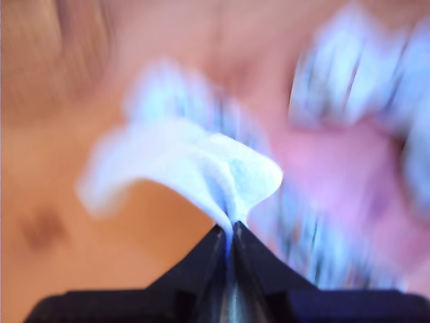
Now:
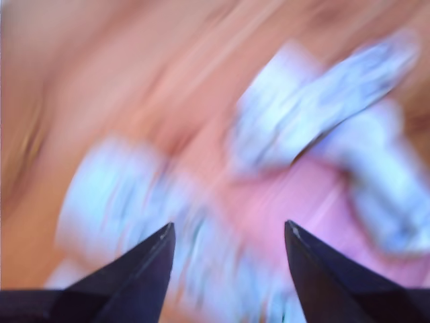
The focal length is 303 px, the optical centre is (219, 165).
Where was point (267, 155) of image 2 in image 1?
[333, 109]
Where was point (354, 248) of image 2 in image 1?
[387, 210]
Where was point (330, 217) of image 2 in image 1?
[375, 179]
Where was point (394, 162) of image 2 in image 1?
out of view
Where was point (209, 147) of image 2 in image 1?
[279, 87]
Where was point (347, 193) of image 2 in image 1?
[398, 161]
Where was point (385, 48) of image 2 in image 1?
out of view
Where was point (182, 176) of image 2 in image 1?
[248, 108]
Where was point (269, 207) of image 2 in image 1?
[321, 156]
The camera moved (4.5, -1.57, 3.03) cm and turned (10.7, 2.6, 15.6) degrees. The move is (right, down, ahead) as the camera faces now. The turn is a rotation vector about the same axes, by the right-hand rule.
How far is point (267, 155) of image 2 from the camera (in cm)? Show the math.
Match in image 1: (333, 109)
Lens distortion: small
With the camera's turn undone = (333, 109) rotated by (-10.7, -2.6, -15.6) degrees = (304, 140)
Shift in x = 304 - 267 = 37 px
Pixels from centre = 304 - 219 = 85 px
Depth = (focal length * move right - pixels from centre * move ahead) / shift = (303 * 4.5 - 85 * 3.03) / 37 = (1363.5 - 257.55) / 37 = 1105.95 / 37 = 29.9 cm
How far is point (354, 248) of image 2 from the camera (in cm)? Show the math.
Match in image 1: (387, 210)
Lens distortion: small
With the camera's turn undone = (387, 210) rotated by (-10.7, -2.6, -15.6) degrees = (388, 221)
Shift in x = 388 - 354 = 34 px
Pixels from centre = 388 - 219 = 169 px
Depth = (focal length * move right - pixels from centre * move ahead) / shift = (303 * 4.5 - 169 * 3.03) / 34 = (1363.5 - 512.07) / 34 = 851.43 / 34 = 25.0 cm
